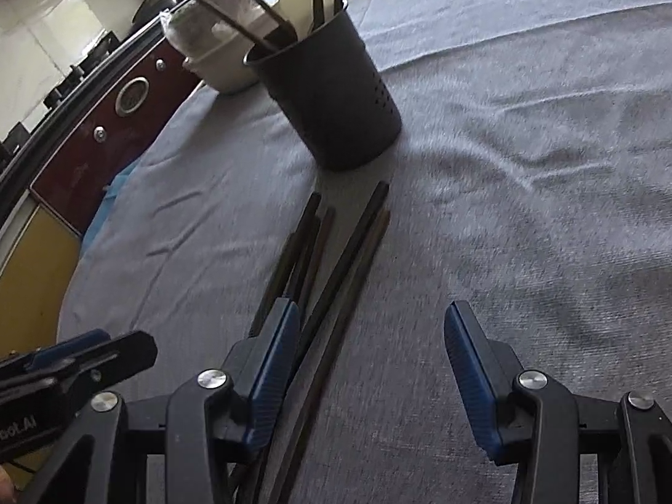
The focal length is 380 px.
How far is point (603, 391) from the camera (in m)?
0.113
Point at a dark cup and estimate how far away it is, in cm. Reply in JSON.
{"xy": [325, 80], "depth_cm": 22.3}
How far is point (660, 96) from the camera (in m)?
0.184
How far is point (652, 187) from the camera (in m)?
0.154
